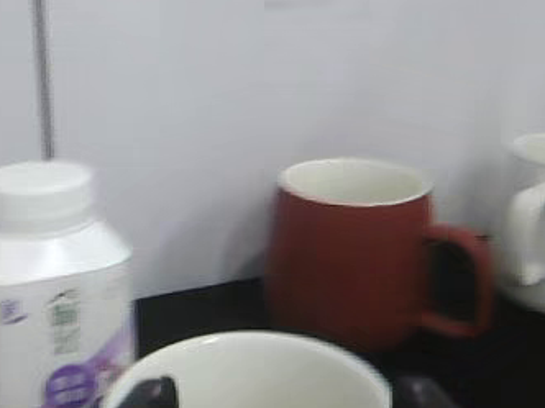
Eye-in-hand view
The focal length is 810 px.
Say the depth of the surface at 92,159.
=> 43.1 centimetres or so.
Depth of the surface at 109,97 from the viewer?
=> I'd estimate 42.5 centimetres.
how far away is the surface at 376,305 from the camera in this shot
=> About 40.4 centimetres.
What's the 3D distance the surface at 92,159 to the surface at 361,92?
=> 17.2 centimetres or so.
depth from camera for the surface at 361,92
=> The depth is 49.9 centimetres.
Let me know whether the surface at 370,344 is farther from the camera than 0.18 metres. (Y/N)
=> Y
